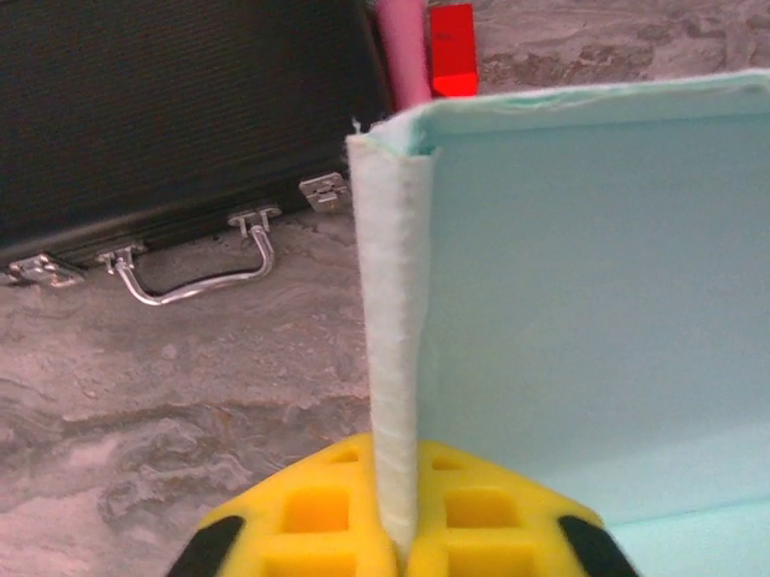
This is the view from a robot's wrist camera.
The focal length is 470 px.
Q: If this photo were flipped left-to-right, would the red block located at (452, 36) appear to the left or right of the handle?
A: left
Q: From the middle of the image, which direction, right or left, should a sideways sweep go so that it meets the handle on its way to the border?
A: left
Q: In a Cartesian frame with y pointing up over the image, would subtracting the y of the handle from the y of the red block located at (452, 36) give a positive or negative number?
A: positive
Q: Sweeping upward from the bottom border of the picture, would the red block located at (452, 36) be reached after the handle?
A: yes
